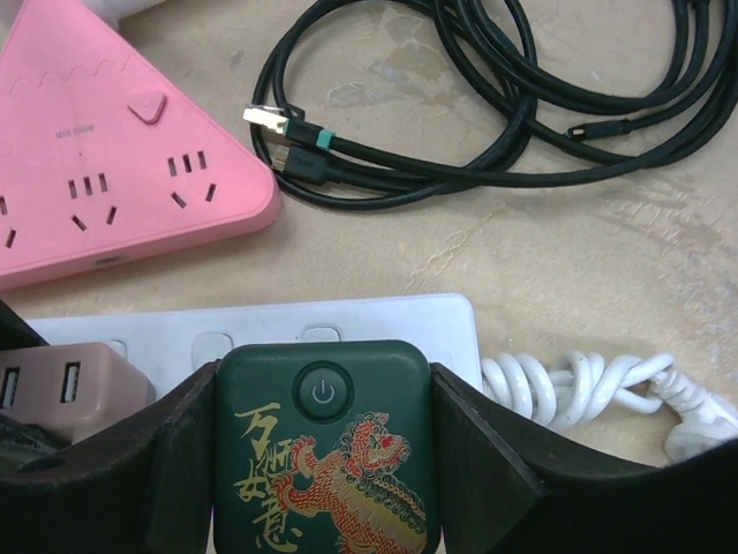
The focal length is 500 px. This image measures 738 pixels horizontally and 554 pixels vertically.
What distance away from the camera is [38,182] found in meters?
0.20

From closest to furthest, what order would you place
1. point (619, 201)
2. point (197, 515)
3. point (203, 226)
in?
point (197, 515)
point (203, 226)
point (619, 201)

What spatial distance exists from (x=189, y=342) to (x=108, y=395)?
0.05 m

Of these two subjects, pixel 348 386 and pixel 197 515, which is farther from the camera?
pixel 348 386

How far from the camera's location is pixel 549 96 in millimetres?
234

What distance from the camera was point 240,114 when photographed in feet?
0.81

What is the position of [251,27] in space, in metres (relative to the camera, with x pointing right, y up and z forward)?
(-0.062, 0.132, 0.261)

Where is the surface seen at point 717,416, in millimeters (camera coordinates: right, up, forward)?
(143, -57, 213)

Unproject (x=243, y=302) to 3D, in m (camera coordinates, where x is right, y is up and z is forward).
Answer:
(-0.057, -0.012, 0.224)

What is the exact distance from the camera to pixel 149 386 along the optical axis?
0.17 m

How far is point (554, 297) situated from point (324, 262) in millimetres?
106

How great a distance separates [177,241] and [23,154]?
71 millimetres

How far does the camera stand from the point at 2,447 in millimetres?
114

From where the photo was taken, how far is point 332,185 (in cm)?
24.1

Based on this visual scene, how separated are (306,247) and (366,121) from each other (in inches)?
2.82

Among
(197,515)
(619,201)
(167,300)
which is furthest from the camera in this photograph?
(619,201)

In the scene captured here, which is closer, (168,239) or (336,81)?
(168,239)

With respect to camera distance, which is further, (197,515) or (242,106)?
(242,106)

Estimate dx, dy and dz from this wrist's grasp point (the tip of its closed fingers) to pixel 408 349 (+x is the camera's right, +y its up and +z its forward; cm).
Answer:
(2.3, 1.0, -1.8)

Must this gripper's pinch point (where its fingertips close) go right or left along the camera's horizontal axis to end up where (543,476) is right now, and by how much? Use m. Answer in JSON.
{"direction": "right", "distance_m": 0.035}

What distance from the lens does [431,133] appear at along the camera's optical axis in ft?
0.82

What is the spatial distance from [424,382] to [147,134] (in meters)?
0.15

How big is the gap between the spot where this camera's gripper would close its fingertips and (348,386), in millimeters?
24

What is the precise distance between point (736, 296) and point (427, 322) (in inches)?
6.12

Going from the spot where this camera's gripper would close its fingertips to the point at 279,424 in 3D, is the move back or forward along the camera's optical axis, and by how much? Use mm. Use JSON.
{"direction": "back", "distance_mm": 26}

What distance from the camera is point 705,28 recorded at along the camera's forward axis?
265mm

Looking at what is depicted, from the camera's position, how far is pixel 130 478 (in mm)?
69
